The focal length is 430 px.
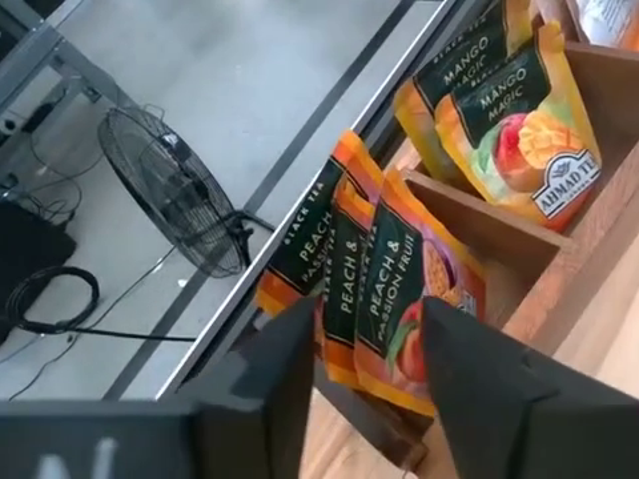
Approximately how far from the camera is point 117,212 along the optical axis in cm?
190.1

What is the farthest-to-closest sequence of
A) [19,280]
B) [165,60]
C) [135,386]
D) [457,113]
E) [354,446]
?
[165,60] → [19,280] → [135,386] → [354,446] → [457,113]

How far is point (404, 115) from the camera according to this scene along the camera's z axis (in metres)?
0.149

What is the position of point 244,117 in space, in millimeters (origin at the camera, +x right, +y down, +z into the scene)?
(-317, -516, 1838)

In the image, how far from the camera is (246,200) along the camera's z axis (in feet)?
5.130

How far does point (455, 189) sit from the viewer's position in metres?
0.156

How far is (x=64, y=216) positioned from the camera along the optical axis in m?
2.067

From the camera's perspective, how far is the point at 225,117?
1904 mm

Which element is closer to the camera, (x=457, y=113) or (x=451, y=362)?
(x=451, y=362)

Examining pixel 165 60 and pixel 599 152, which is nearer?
pixel 599 152

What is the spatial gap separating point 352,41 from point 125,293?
132.3cm

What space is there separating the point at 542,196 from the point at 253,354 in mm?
137

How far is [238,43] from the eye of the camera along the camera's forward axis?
7.177 feet

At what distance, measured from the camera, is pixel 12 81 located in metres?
1.887

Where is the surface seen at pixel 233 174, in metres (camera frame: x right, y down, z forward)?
(-0.329, -0.249, 1.674)

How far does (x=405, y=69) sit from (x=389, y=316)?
0.171 metres

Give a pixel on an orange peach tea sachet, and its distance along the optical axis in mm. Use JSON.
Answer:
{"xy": [397, 300], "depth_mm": 130}
